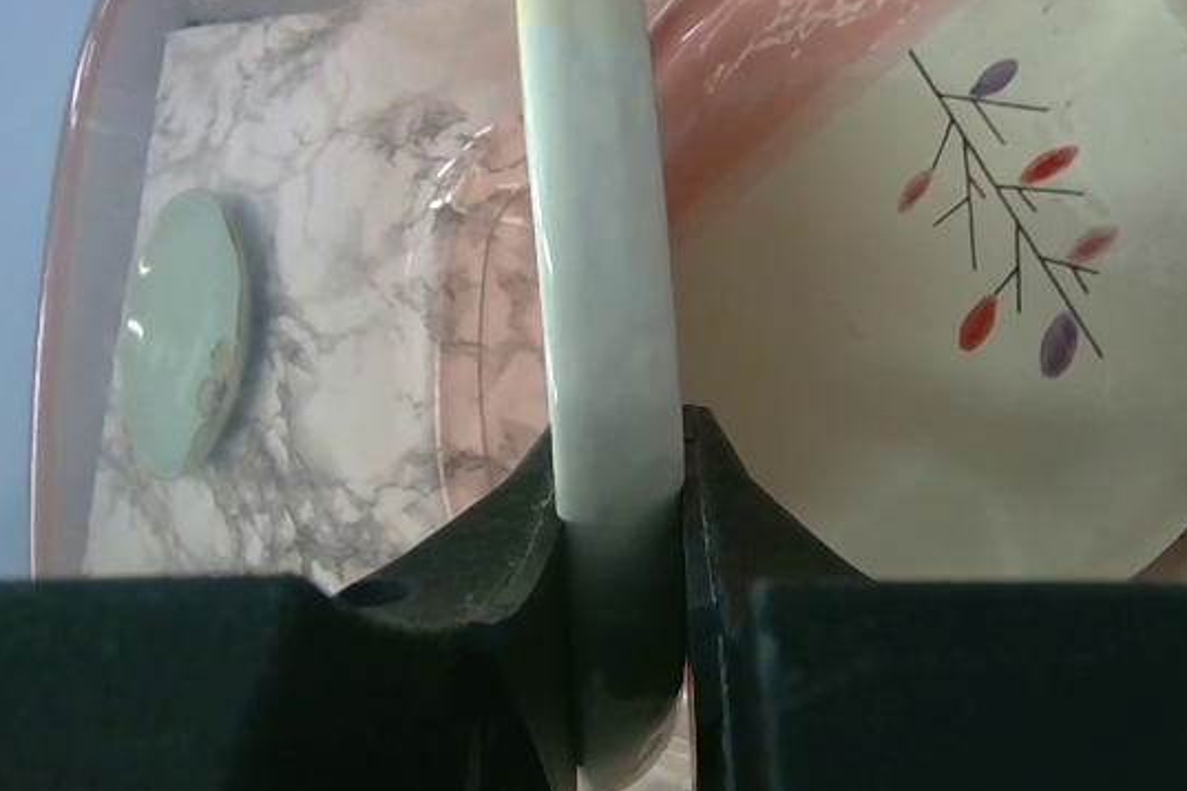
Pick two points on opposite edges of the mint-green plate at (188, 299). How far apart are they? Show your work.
Actual size ≈ 20.0 cm
Edge pixels: (162, 478), (206, 192)
Size in the image = sqrt((206 - 162)^2 + (478 - 192)^2) = 289 px
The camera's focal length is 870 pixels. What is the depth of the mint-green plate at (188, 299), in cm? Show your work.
Depth = focal length * actual size / size in the image = 870 * 20.0 / 289 = 60.2 cm
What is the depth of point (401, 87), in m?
0.480
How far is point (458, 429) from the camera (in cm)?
41.6
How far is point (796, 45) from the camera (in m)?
0.241
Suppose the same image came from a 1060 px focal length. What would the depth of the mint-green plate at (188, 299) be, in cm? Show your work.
Depth = focal length * actual size / size in the image = 1060 * 20.0 / 289 = 73.4 cm
